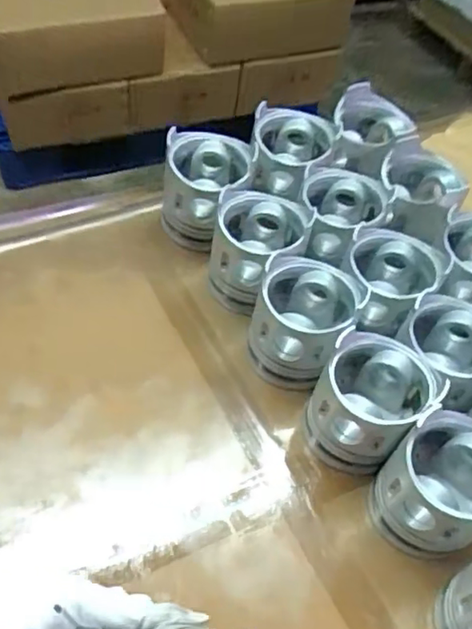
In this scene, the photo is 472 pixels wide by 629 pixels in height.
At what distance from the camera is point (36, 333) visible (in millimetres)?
688

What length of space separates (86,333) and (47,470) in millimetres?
202

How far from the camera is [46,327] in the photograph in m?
0.698

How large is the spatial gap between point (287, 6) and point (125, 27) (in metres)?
0.479

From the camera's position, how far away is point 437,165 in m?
0.804

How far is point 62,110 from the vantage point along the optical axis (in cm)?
208.2

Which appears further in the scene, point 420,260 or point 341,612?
point 420,260

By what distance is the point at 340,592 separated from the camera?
0.490 m

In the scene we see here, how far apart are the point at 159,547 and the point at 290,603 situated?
0.416 feet

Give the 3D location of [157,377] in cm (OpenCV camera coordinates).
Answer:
(-9.3, 7.7, 67.8)

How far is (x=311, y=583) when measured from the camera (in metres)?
0.488

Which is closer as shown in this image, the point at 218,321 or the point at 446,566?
the point at 446,566

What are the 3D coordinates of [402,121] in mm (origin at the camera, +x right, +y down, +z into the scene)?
(212, -235, 874)

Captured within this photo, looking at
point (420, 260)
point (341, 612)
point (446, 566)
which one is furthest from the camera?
point (420, 260)

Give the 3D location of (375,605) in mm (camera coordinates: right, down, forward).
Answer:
(127, 262, 492)

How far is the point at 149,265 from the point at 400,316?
0.323 meters

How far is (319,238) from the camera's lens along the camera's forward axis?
0.754 metres

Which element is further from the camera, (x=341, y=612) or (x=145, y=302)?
(x=145, y=302)

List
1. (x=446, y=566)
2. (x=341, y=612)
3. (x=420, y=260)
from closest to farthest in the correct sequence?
(x=341, y=612), (x=446, y=566), (x=420, y=260)

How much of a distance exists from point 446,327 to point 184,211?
33.7 cm

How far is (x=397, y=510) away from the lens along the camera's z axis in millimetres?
514

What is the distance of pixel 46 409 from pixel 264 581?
0.298m

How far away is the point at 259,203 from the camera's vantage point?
2.389ft
